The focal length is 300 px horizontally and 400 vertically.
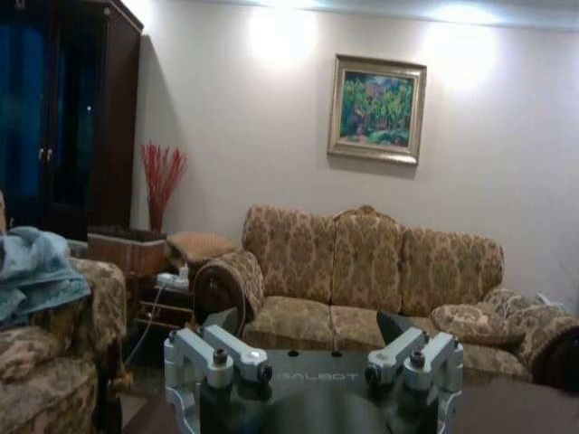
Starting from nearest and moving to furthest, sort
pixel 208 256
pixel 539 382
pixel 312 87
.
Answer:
pixel 539 382 < pixel 208 256 < pixel 312 87

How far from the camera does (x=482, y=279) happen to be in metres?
2.249

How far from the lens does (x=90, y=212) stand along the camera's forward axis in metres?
2.409

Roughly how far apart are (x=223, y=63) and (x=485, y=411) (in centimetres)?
269.3

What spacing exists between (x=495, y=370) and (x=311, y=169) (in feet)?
5.692

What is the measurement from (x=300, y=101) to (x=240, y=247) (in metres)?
1.143

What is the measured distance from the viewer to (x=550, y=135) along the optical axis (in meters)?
2.552

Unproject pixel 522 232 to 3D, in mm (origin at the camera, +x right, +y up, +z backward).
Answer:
(2024, -89, -2573)

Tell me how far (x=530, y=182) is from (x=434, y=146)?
860 mm

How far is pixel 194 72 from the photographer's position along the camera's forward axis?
2.753 m

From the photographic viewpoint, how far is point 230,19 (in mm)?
2724

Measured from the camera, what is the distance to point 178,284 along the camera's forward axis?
1.961m

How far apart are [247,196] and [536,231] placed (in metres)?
2.578

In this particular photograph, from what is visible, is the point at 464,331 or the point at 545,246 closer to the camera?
the point at 464,331

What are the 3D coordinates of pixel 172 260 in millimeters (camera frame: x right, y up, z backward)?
(-941, -241, -2283)

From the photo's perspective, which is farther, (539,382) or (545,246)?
(545,246)

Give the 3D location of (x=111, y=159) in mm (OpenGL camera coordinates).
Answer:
(-1559, 386, -2512)

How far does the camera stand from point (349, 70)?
8.638 feet

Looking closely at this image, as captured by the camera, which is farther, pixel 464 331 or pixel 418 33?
pixel 418 33

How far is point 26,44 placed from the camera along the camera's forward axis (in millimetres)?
2393

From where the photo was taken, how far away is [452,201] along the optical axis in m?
2.616

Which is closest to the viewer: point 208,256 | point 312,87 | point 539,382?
point 539,382

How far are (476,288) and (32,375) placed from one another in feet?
8.545
